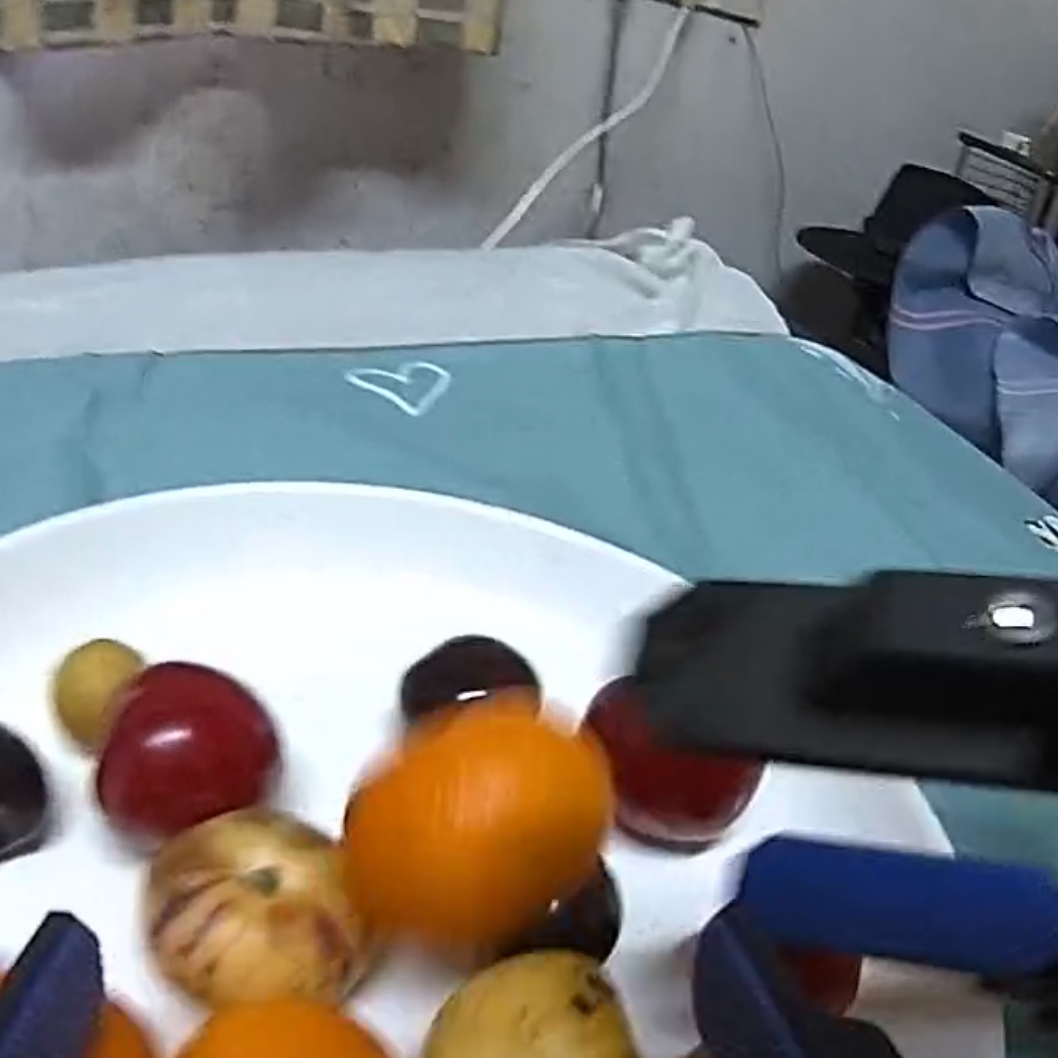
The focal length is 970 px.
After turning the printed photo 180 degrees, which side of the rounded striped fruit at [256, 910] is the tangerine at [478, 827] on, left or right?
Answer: left
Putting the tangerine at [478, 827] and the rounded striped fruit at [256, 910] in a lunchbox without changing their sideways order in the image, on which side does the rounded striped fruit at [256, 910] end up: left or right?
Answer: left
